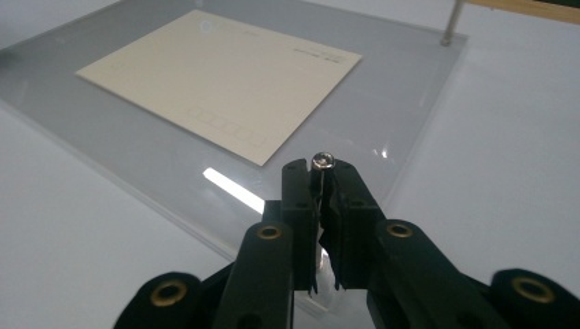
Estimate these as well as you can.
which farther the surface at (x=64, y=174) or the surface at (x=383, y=21):
surface at (x=383, y=21)
Distance (the surface at (x=560, y=114), the surface at (x=118, y=155)) (cm):
28
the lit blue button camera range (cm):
not found
